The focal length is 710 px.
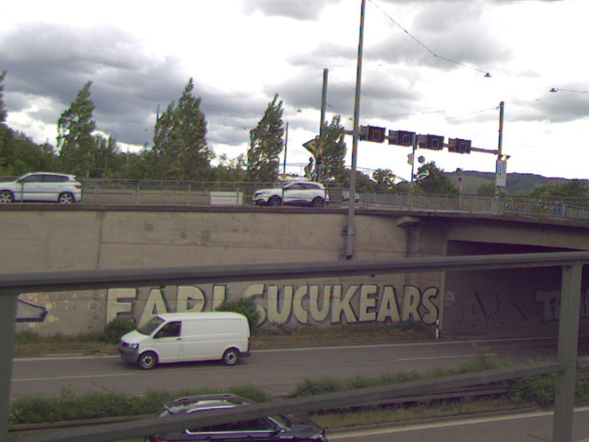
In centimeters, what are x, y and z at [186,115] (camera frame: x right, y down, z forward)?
(-775, -735, 5211)

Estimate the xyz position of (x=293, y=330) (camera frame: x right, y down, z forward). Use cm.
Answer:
(-2, 530, 3609)

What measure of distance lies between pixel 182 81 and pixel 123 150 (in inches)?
260

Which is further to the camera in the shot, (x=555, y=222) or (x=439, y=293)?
(x=439, y=293)

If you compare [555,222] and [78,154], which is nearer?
[555,222]

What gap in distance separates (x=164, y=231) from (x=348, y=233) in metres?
9.99

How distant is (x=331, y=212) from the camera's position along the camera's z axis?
38497mm

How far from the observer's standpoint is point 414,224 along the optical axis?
4088 centimetres

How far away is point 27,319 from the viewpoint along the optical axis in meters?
32.1

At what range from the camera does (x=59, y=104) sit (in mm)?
43707

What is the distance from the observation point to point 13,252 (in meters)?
31.7

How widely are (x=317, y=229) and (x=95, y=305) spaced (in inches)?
466

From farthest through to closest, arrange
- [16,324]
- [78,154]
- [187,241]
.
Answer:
[78,154], [187,241], [16,324]

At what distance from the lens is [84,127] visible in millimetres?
43394

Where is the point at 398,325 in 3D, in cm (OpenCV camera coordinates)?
(582, 559, 3930)

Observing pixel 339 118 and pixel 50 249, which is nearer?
pixel 50 249

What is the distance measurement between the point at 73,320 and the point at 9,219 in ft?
16.8

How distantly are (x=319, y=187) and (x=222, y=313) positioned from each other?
1313 cm

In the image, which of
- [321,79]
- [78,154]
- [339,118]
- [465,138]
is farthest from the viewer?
[465,138]

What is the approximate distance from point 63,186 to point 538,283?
29637 millimetres

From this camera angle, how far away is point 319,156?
50224 mm

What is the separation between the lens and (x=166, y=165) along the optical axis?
45.1 metres

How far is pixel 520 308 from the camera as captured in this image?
44678 mm
